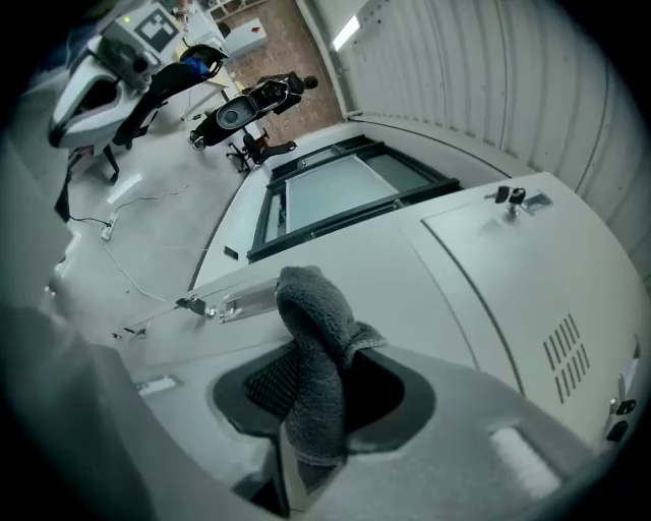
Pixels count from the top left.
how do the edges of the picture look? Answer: dark and rounded off, with fisheye distortion
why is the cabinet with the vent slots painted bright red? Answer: it isn't red, the cabinet with the vent slots is white.
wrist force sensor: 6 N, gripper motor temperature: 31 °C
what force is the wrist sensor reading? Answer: the wrist force sensor reads 6 N.
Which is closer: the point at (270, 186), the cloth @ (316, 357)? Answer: The cloth @ (316, 357).
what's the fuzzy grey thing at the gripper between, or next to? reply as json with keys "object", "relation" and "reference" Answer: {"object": "fuzzy grey cloth", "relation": "between", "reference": "the gripper's jaws"}
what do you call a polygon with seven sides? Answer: a heptagon
